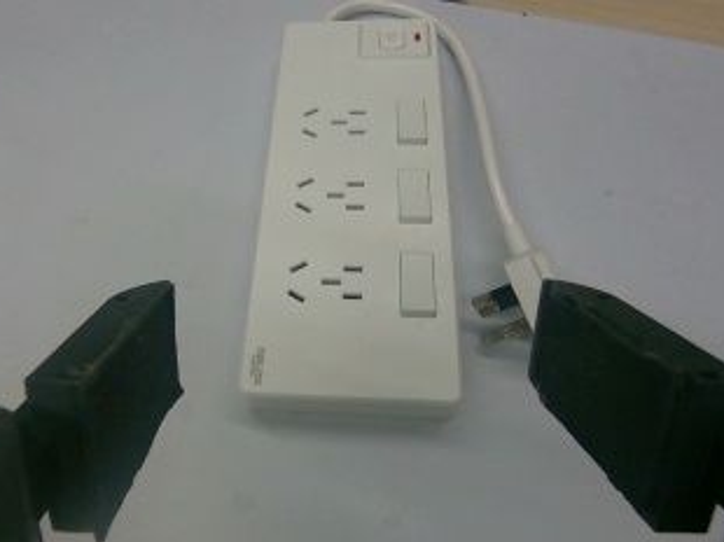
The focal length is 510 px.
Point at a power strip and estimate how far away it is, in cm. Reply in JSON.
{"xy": [351, 353], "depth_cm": 19.9}
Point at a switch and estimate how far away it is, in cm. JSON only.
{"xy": [416, 262], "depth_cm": 21.2}
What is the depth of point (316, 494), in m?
0.20
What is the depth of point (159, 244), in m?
0.26
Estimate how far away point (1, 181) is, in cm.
28.7
